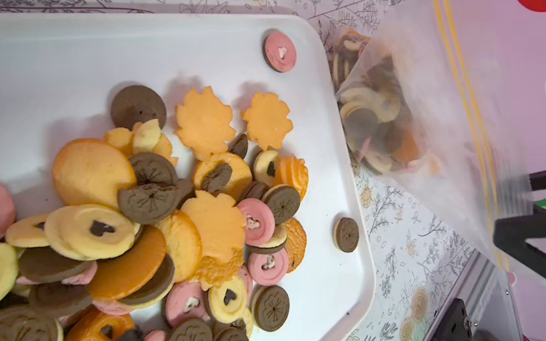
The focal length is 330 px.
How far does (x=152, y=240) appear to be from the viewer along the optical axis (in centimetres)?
18.2

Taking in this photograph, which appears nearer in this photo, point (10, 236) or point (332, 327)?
point (10, 236)

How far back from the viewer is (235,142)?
251mm

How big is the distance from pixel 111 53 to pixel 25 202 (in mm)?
88

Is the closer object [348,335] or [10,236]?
[10,236]

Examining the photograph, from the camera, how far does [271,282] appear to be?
0.251m

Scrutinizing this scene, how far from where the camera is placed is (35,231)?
6.58 inches

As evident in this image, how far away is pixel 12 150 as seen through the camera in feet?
0.579

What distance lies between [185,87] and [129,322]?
13.6 cm

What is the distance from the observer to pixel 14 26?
0.588 feet

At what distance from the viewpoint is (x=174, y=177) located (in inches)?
7.67

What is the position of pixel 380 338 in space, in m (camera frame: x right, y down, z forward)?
(0.115, 0.165, 0.347)

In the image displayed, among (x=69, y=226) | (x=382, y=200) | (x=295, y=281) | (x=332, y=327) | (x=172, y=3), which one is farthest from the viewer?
(x=382, y=200)

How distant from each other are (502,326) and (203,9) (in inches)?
26.04

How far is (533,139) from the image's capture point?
19.28 inches

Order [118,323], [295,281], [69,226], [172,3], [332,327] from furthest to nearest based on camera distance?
[332,327] → [295,281] → [172,3] → [118,323] → [69,226]

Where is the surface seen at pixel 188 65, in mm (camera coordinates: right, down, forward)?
(-57, -68, 232)

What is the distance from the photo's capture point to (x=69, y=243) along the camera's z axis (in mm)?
158

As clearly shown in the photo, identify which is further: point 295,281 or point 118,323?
point 295,281

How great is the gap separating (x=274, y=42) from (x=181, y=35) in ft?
0.245

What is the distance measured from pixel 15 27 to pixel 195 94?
0.092 m

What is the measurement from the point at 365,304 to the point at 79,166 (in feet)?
0.872

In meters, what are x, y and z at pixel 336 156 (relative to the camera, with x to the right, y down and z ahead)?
(0.063, -0.013, 0.317)
